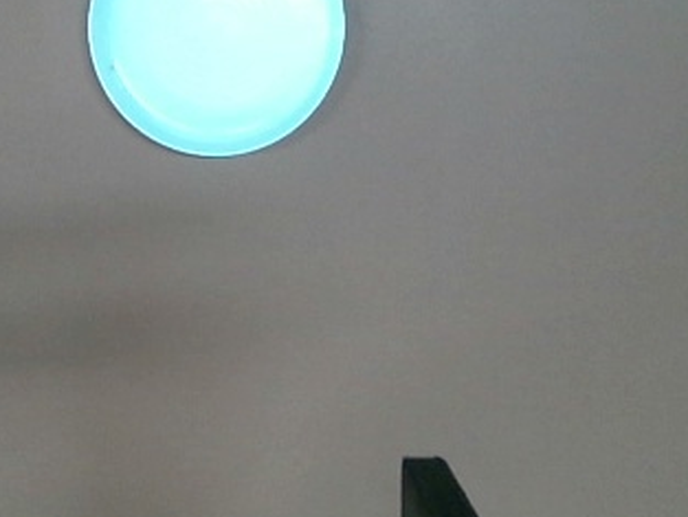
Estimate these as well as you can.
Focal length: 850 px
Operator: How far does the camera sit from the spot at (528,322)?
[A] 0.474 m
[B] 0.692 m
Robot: [B] 0.692 m
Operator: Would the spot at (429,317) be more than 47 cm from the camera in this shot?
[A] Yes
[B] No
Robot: [A] Yes
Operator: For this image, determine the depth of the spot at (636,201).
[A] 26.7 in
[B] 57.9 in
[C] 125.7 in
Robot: [A] 26.7 in
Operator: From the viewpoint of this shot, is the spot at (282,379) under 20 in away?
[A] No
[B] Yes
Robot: [A] No
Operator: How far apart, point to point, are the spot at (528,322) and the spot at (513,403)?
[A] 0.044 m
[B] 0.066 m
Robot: [B] 0.066 m
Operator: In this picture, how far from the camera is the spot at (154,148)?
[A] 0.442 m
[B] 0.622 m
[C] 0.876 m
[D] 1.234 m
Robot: [B] 0.622 m
